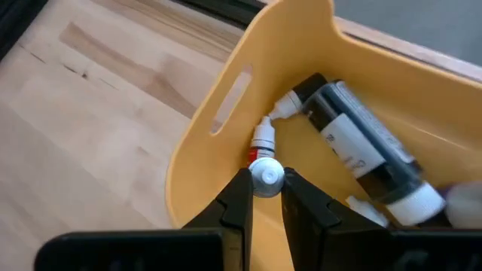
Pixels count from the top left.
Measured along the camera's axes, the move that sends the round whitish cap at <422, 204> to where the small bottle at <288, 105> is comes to 67 millimetres left, 60 millimetres up and 43 millimetres forward.
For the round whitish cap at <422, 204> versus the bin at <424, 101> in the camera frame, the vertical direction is down.
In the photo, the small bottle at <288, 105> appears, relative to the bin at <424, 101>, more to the left.
